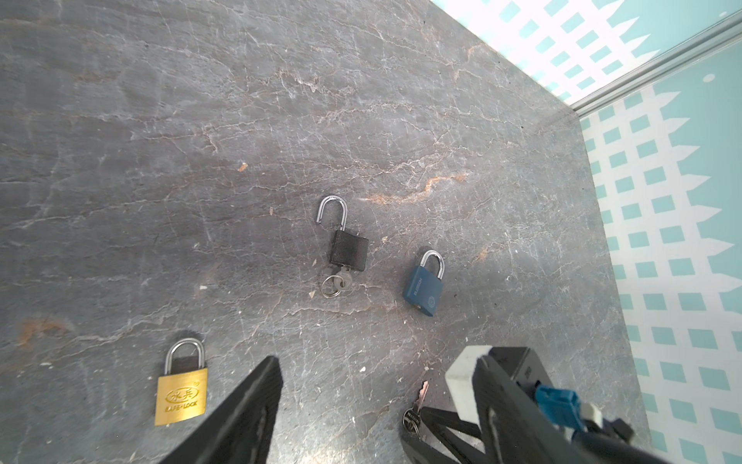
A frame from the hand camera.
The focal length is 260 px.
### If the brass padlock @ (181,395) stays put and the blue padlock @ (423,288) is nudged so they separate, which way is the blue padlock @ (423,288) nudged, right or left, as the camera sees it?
Right.

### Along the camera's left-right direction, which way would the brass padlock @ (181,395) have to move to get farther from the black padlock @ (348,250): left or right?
Left.

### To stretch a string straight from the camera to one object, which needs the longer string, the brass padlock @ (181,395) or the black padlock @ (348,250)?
The black padlock.

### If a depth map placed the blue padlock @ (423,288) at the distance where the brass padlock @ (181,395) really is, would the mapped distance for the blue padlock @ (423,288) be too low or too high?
Too low.

